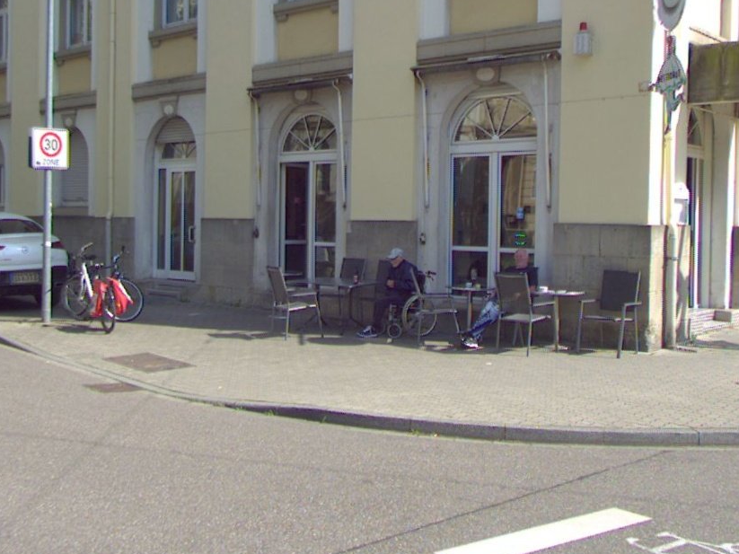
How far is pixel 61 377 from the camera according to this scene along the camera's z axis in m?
9.47

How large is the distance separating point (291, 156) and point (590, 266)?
19.7 ft

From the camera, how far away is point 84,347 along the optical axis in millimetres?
11592

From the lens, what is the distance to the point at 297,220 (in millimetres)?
19483

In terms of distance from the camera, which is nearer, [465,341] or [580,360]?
[580,360]

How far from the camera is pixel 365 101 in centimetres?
1423

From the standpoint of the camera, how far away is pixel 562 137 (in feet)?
40.6

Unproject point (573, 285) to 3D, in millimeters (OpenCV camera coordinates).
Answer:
(2682, 101, 12206)

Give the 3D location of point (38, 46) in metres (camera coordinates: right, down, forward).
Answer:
(-7.79, -5.20, 20.08)

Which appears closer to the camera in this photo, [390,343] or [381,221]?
[390,343]

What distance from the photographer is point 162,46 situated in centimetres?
1771

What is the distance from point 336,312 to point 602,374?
5.92m

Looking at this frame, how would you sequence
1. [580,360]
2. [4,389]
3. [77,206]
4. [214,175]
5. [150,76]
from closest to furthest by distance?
1. [4,389]
2. [580,360]
3. [214,175]
4. [150,76]
5. [77,206]

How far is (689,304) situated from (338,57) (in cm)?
648

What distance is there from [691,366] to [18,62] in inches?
664

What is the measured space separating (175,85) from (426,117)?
598cm

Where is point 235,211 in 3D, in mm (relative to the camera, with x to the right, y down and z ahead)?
(-2474, -1161, 16211)

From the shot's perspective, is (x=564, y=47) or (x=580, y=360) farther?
(x=564, y=47)

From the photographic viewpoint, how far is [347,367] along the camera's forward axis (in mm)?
10192

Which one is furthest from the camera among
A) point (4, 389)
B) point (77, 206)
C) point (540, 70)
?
point (77, 206)

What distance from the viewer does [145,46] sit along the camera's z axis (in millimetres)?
17819

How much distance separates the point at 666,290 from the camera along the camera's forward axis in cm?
1185

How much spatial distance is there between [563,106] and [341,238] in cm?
428
